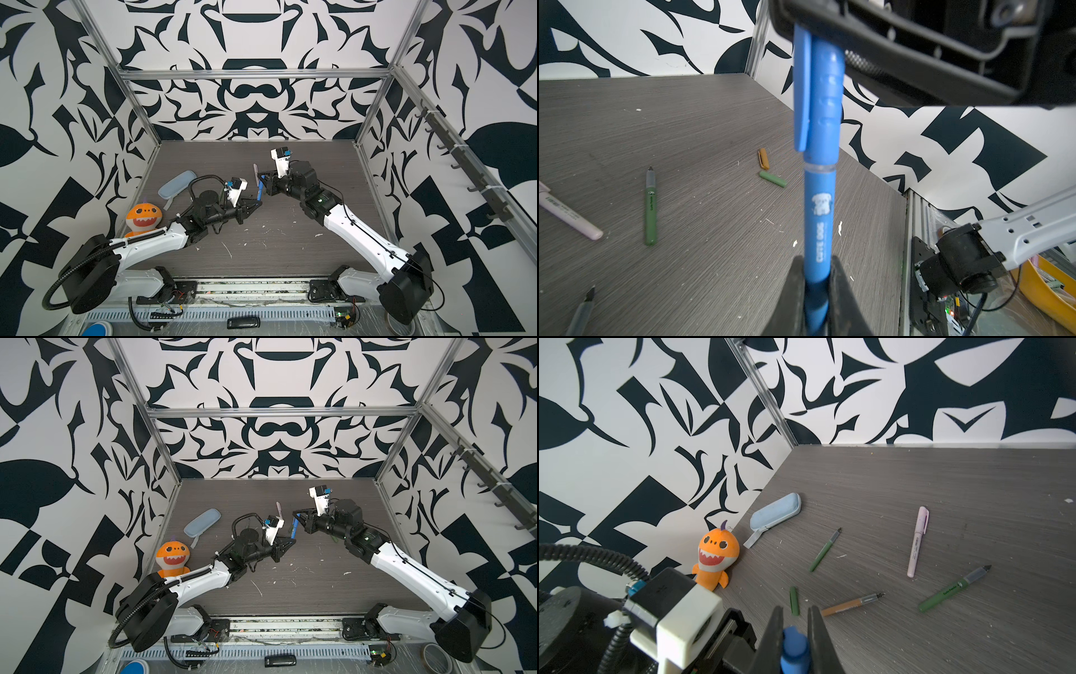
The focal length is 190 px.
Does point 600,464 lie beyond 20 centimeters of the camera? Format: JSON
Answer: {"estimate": true}
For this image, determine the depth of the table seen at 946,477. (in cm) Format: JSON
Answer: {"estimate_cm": 40.4}
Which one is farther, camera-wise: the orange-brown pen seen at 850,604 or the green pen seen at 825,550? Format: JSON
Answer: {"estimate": "green pen"}
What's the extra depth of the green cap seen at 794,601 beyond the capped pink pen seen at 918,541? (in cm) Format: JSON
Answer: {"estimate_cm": 5.9}
